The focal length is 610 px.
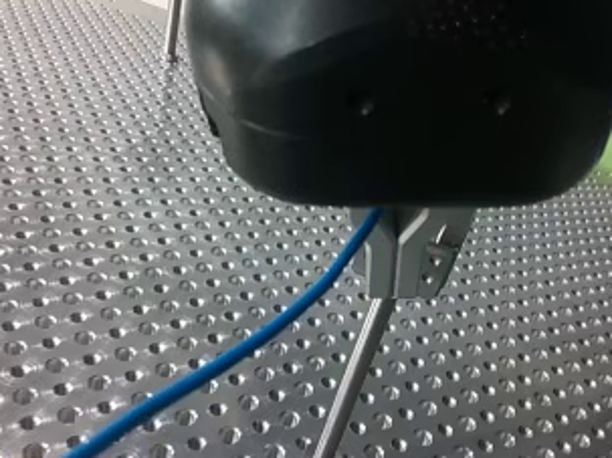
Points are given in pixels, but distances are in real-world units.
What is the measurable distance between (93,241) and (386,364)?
17.4 cm

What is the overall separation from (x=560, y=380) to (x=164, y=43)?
52.3 cm

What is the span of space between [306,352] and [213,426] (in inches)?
2.68

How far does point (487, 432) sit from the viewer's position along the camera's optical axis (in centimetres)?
29.0

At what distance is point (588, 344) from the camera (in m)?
0.379

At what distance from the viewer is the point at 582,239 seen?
0.511 metres

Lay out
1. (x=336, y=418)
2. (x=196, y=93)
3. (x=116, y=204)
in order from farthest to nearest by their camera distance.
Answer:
(x=196, y=93), (x=116, y=204), (x=336, y=418)

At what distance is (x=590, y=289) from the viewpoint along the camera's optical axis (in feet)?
1.444

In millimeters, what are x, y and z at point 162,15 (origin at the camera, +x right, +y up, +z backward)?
(-169, 253, -752)

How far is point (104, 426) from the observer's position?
0.808 ft

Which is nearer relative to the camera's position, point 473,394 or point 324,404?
point 324,404

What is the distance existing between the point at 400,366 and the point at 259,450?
0.098 meters

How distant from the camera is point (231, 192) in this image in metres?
0.432

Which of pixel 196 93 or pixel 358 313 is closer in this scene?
pixel 358 313

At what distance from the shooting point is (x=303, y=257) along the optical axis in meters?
0.386

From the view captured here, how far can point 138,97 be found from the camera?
531 millimetres

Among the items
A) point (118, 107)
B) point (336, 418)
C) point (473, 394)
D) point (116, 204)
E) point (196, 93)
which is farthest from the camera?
point (196, 93)

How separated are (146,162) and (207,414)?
0.749ft

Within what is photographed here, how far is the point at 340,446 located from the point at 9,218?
219 millimetres

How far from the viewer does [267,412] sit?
0.271 meters

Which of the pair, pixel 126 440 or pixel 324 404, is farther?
pixel 324 404

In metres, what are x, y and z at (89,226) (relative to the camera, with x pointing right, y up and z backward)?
(-0.122, 0.001, -0.359)

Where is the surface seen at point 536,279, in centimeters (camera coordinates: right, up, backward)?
(16.6, -3.6, -43.2)
